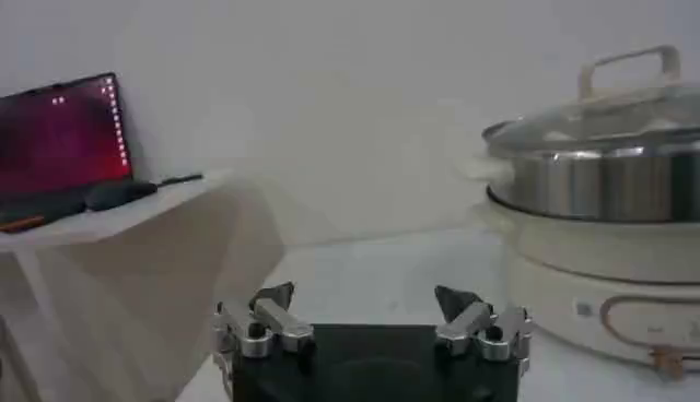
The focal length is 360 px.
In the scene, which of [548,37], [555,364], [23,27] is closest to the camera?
[555,364]

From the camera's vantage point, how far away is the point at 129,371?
1.012 meters

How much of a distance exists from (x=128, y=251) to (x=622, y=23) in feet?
3.760

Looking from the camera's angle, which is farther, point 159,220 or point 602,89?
point 159,220

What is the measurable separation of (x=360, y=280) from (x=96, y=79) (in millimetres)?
738

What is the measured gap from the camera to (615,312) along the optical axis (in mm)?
323

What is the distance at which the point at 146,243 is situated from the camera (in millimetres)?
893

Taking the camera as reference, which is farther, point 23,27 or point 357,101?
point 23,27

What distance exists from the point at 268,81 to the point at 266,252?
381 millimetres

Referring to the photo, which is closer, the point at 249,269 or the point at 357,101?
the point at 357,101

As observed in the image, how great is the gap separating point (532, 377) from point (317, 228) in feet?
1.747

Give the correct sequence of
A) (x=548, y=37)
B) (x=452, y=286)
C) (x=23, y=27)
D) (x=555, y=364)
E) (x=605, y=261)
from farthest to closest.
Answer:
(x=23, y=27), (x=548, y=37), (x=452, y=286), (x=555, y=364), (x=605, y=261)

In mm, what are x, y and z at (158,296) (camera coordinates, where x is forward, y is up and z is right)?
(928, -247, -492)

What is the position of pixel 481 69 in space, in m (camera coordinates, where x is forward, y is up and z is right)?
(0.665, 0.243, 0.245)

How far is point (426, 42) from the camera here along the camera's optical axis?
669mm

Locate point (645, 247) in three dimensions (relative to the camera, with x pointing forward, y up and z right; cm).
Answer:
(29.1, -3.8, 24.0)

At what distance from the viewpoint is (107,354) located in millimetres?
1009

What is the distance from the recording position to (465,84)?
2.225 feet

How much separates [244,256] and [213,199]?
0.151 meters

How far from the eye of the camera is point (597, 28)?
0.615m

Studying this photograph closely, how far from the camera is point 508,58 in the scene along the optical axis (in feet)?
2.141

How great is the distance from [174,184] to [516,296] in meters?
0.621

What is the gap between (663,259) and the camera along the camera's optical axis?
28.9 centimetres
